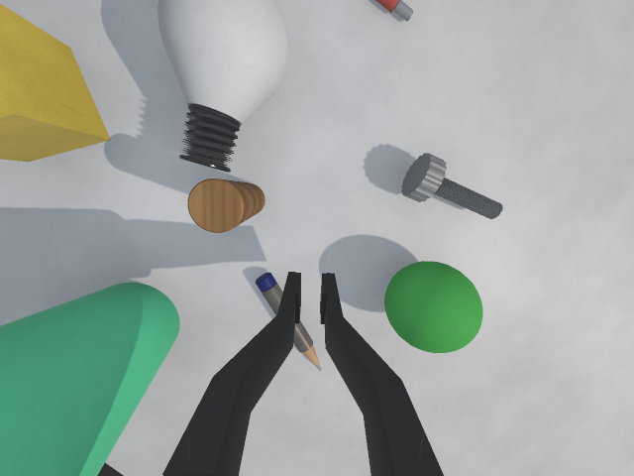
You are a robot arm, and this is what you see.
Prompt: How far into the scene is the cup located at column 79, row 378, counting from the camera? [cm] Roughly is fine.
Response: 9cm or so.

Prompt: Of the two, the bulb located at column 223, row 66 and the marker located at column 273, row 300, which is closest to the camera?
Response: The closer one is the bulb.

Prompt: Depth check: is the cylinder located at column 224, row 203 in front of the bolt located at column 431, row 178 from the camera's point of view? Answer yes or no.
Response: yes

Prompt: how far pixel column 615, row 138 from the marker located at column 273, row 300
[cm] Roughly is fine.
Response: That's roughly 27cm.

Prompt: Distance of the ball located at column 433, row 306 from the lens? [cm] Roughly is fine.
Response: The camera is 13cm from the ball located at column 433, row 306.

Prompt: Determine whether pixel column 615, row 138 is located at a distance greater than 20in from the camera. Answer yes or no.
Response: no

